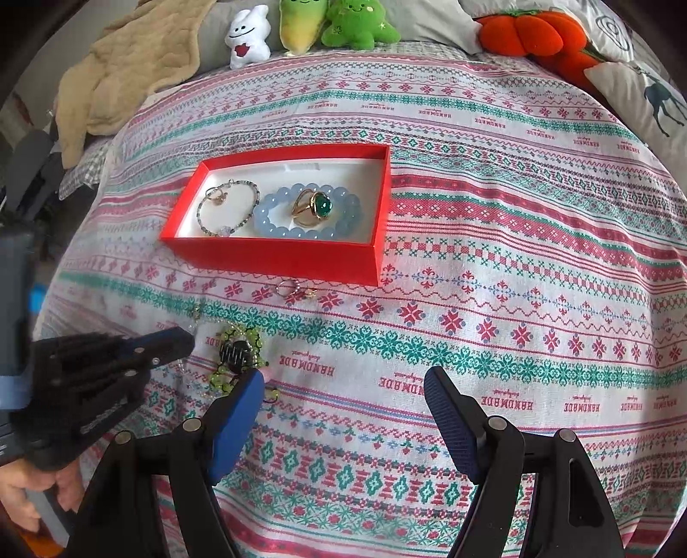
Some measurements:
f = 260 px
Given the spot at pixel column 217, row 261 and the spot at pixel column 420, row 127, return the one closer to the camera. spot at pixel column 217, row 261
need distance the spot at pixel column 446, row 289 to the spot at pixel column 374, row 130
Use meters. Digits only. 0.197
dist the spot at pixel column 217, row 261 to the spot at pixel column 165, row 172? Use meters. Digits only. 0.225
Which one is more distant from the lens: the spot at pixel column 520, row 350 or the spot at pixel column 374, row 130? spot at pixel column 374, row 130
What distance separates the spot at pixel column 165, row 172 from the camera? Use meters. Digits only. 0.281
